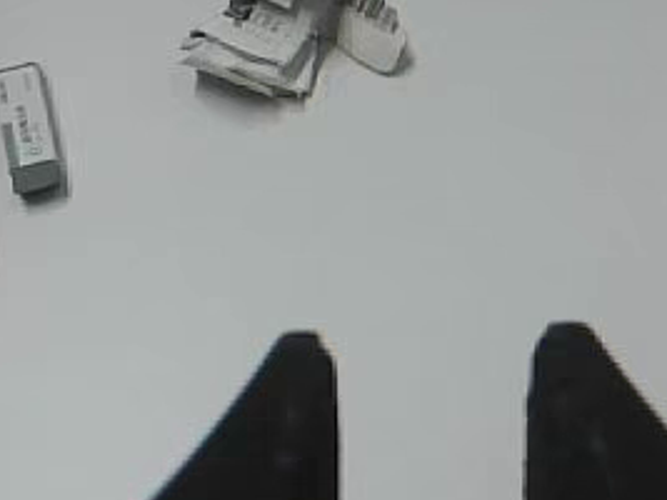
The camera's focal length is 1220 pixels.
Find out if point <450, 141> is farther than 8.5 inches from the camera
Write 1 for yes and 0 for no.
1

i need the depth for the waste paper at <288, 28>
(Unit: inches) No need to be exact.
17

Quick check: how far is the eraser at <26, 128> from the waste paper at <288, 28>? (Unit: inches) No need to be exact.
4

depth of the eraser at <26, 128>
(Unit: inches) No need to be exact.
16

